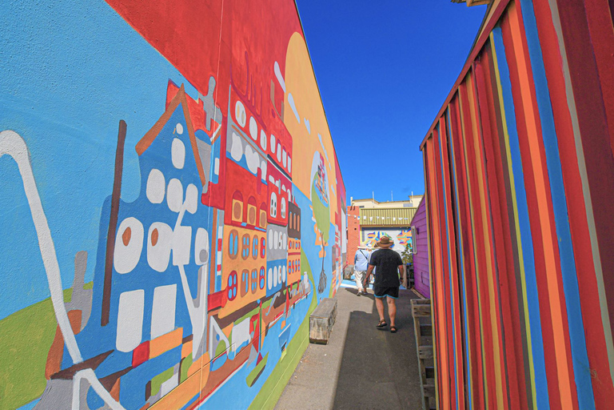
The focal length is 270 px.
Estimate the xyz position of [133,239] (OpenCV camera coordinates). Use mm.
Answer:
(-735, 144, 1150)

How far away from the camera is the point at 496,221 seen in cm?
133

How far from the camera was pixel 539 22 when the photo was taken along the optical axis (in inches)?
40.1

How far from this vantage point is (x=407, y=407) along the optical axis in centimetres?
300

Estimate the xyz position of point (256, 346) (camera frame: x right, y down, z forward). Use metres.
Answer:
(-0.45, 1.26, 2.44)

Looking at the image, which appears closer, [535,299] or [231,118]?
[535,299]

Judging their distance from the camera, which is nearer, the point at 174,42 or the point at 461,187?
the point at 174,42

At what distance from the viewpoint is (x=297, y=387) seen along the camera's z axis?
3.34m

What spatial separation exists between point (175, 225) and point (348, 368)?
3.54 m

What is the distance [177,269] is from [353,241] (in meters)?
14.9

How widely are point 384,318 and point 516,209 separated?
4.73 meters

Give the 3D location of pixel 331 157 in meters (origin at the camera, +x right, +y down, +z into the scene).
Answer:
(0.80, -1.55, 8.88)

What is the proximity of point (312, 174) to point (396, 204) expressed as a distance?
39288mm

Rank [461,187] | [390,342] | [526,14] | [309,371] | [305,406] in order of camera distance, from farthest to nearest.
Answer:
[390,342] > [309,371] > [305,406] > [461,187] > [526,14]

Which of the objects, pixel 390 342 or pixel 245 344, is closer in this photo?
pixel 245 344

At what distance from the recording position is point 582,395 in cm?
90

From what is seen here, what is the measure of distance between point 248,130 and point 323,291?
200 inches

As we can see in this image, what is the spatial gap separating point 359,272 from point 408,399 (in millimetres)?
5933

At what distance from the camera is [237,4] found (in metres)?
2.16

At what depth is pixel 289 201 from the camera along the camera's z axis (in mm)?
3635

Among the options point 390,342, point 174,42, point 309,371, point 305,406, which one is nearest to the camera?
point 174,42

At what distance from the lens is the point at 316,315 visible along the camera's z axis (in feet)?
15.9

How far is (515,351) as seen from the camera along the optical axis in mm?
1229
